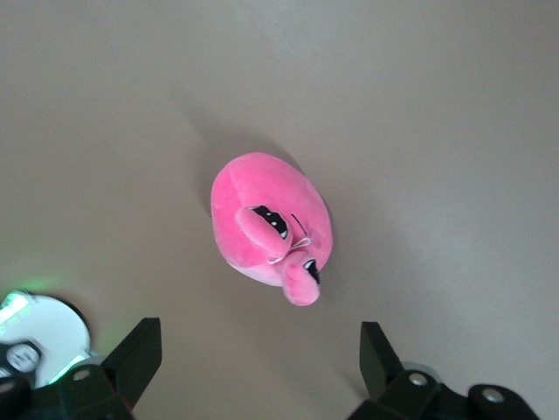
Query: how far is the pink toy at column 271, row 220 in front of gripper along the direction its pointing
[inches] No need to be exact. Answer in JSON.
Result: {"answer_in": 7}
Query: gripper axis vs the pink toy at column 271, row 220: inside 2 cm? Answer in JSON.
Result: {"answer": false}
